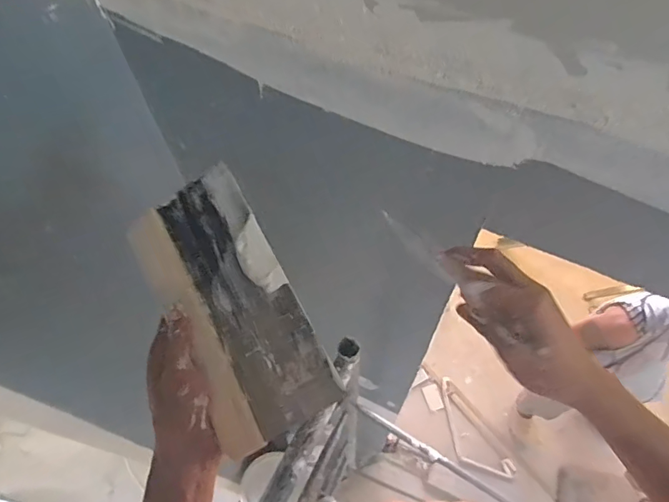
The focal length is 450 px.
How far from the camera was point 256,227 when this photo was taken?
1.376 ft

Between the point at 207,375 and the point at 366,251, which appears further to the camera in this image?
the point at 366,251

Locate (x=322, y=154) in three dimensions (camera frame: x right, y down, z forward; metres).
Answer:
(-0.027, -0.209, 0.986)

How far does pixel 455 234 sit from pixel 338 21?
0.62 meters

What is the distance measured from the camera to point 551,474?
2.07 m

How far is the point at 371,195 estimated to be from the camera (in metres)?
1.00

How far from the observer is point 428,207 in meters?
0.98

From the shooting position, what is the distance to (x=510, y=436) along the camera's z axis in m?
2.18

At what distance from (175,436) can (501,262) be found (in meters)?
0.33

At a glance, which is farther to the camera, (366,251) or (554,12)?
(366,251)

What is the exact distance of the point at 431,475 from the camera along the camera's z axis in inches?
86.12

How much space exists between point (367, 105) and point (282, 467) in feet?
1.98

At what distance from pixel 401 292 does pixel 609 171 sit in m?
0.65

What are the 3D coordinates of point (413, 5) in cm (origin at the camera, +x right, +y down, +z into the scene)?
(7.1, -22.1, 40.8)

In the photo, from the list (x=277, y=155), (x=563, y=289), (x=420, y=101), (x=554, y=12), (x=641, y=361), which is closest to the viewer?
(x=554, y=12)

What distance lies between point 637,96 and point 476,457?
2.23 m

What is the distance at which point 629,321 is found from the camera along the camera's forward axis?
131.2cm

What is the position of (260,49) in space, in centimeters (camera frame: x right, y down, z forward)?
(-8.7, -23.7, 53.6)

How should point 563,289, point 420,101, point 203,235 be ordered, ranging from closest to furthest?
point 203,235
point 420,101
point 563,289

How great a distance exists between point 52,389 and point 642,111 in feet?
2.99

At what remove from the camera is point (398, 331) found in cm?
106.7

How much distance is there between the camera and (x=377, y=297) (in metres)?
1.07

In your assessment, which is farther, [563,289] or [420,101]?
[563,289]
